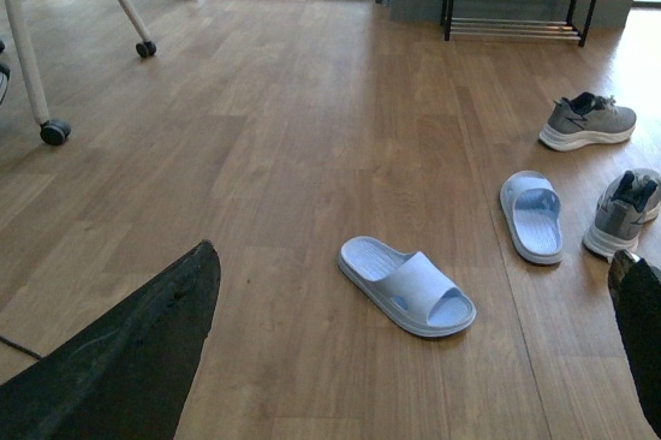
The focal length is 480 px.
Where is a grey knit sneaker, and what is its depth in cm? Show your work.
Pixel: (585, 120)
Opposite edges: (544, 126), (633, 112)
Apparent size = sqrt((633 - 544)^2 + (126 - 112)^2) = 90 px
Real size: about 21.9 cm
Distance = focal length * real size / apparent size = 480 * 21.9 / 90 = 116.8 cm
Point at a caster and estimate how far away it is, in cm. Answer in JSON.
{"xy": [53, 132], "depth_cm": 112.2}
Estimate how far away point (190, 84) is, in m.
1.397
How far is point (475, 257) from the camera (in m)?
0.795
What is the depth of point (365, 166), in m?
1.027
